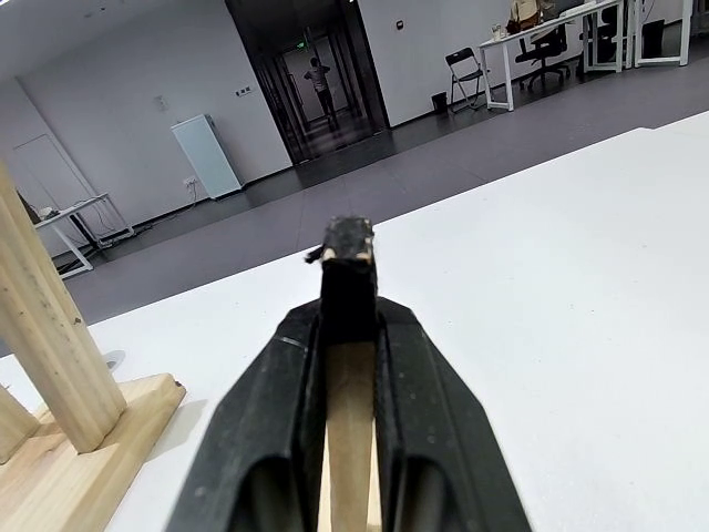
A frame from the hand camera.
Of point (659, 196) and point (55, 340), the one in front from the camera's view is point (55, 340).
From the lens, point (52, 283) is about 8 in away.
Checking point (561, 327) against point (365, 365), the one with less depth is point (365, 365).
The camera is separated from point (185, 469) by 8 in.
The distance of point (561, 327) from point (659, 196) is about 8 in.
The distance from point (247, 379) to point (55, 340) is 8 in.
